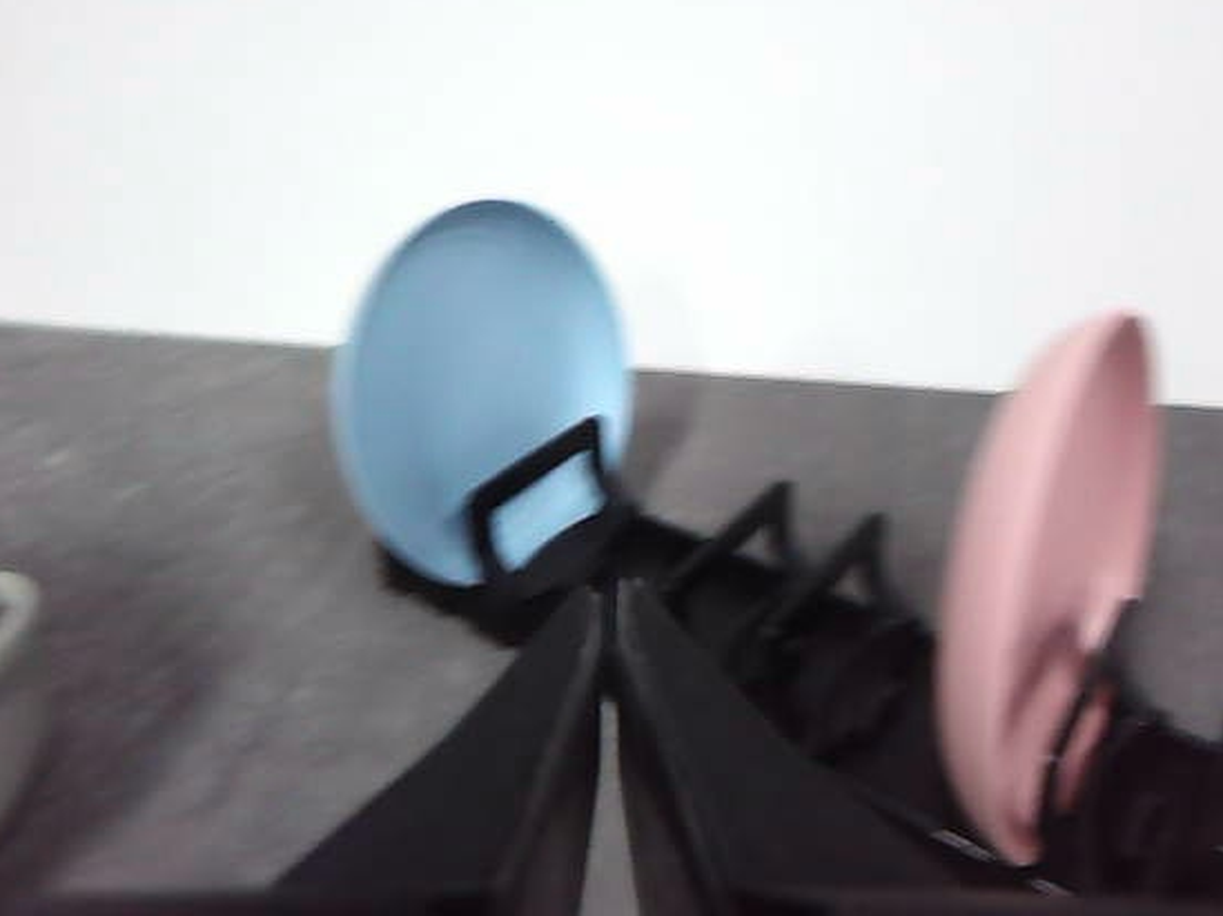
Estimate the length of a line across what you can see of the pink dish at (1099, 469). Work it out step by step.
Physical size ~ 17.3 cm
Edges: (975, 821), (1115, 312)
Size in the image = sqrt((1115 - 975)**2 + (821 - 312)**2) = 528 px
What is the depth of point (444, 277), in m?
0.523
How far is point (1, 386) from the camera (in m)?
0.794
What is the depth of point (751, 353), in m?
0.771
